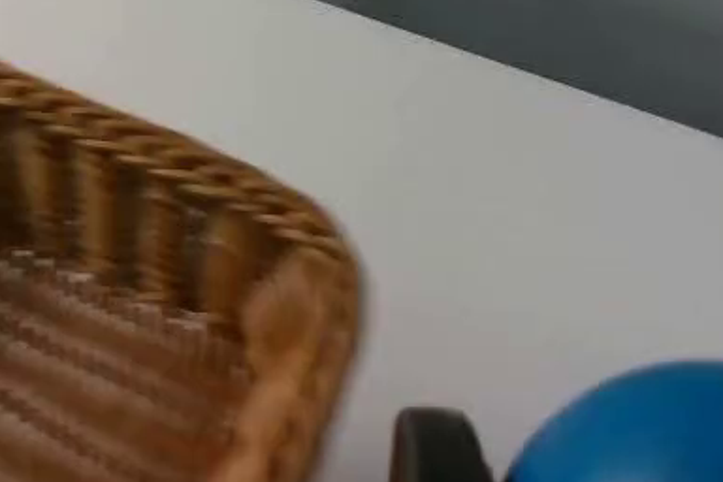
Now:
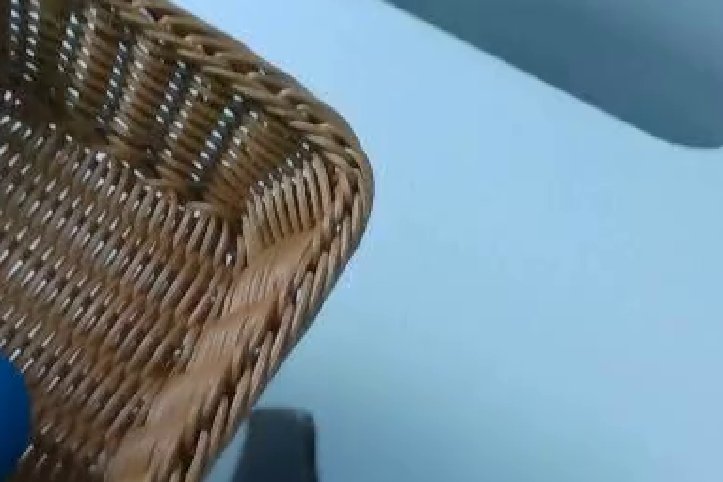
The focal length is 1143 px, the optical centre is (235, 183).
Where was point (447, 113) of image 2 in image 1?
[459, 155]
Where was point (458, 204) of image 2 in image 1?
[481, 259]
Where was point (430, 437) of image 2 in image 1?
out of view
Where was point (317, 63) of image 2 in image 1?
[309, 120]
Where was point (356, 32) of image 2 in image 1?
[350, 78]
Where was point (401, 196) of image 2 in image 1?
[416, 260]
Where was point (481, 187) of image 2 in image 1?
[505, 235]
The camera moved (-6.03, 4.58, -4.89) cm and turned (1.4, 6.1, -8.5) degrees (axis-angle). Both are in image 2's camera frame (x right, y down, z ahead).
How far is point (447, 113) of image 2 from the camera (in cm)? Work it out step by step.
Same point in image 1: (459, 155)
Lens distortion: small
Corrected for the turn = (459, 155) rotated by (-1.4, -6.1, 8.5) degrees = (335, 207)
Shift in x = 335 - 447 = -112 px
Pixels from centre = 335 - 235 = 100 px
Depth = (focal length * move right - pixels from centre * move ahead) / shift = (1143 * (-6.03) - 100 * (-4.89)) / (-112) = (-6892.29 - (-489)) / (-112) = -6403.29 / (-112) = 57.2 cm
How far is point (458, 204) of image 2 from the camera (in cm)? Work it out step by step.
Same point in image 1: (481, 259)
Lens distortion: small
Corrected for the turn = (481, 259) rotated by (-1.4, -6.1, 8.5) degrees = (341, 312)
Shift in x = 341 - 458 = -117 px
Pixels from centre = 341 - 235 = 106 px
Depth = (focal length * move right - pixels from centre * move ahead) / shift = (1143 * (-6.03) - 106 * (-4.89)) / (-117) = (-6892.29 - (-518.34)) / (-117) = -6373.95 / (-117) = 54.5 cm
